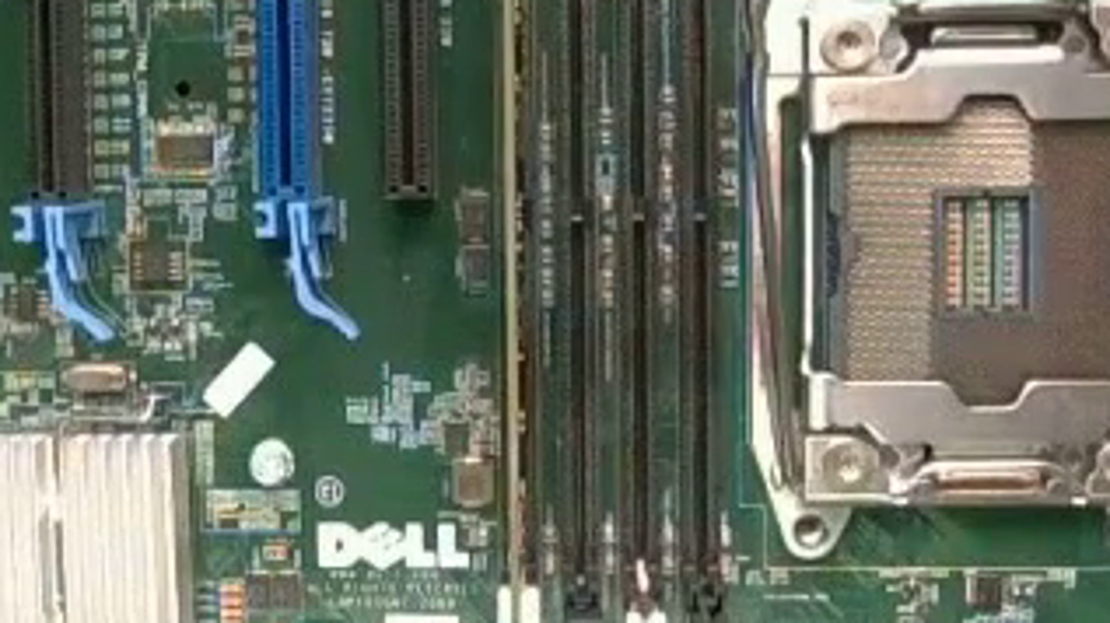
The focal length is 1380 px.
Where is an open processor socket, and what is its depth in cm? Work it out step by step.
Pixel: (989, 229)
Opposite edges: (982, 3), (987, 507)
Size in the image = √((987 - 982)² + (507 - 3)²) = 504 px
Physical size ≈ 8.3 cm
Distance = focal length · physical size / size in the image = 1380 · 8.3 / 504 = 22.7 cm
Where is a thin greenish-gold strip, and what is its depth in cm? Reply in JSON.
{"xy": [516, 180], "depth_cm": 23.4}
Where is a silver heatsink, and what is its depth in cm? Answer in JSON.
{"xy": [64, 554], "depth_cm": 23.5}
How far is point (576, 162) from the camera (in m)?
0.233
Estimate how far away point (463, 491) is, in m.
0.239
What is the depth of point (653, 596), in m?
0.229
